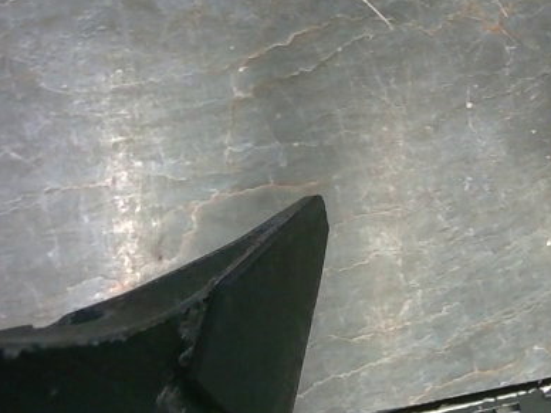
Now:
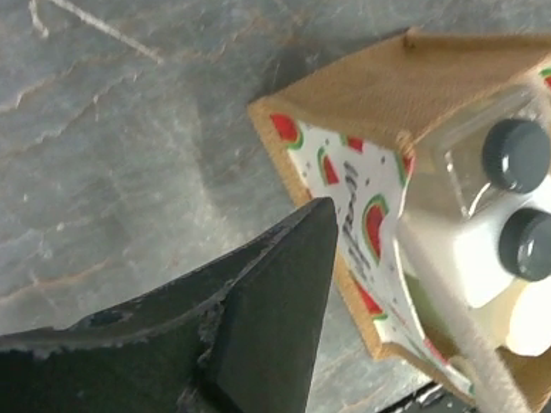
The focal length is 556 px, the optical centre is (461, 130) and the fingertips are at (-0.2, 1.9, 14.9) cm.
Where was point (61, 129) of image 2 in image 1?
[312, 68]
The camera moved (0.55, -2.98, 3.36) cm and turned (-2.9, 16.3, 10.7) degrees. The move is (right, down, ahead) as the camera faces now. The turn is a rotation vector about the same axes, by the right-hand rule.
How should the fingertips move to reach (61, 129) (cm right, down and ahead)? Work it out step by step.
Match in image 1: (312, 68)
Lens distortion: small
With the camera's turn undone = (312, 68) rotated by (2.9, -16.3, -10.7) degrees = (108, 78)
Disparity in y = 78 − 129 = -51 px
Pixels from centre = 78 − 130 = -52 px
Depth = (focal length × move down − pixels from centre × move ahead) / disparity = (556 × (-2.98) − (-52) × 3.36) / (-51) = (-1656.88 − (-174.72)) / (-51) = -1482.16 / (-51) = 29.1 cm
Right of the camera ≈ -21.3 cm
Down from the camera ≈ -0.1 cm
From the fingertips = (right, down, depth) − fingertips = (-21.3, -0.1, 29.1) − (-0.2, 1.9, 14.9) = (-21.1, -2.0, 14.2) cm
Between the fingers? no
